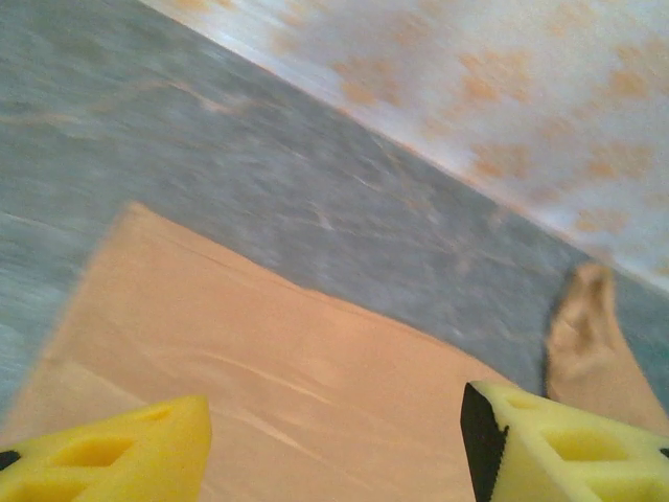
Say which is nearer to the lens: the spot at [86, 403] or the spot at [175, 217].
the spot at [86, 403]
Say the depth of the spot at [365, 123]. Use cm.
around 35.4 centimeters
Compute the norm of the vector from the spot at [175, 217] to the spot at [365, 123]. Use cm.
around 18.3 centimeters
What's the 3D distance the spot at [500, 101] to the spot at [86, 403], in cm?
around 33.3 centimeters
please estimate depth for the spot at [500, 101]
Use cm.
around 30.9 centimeters
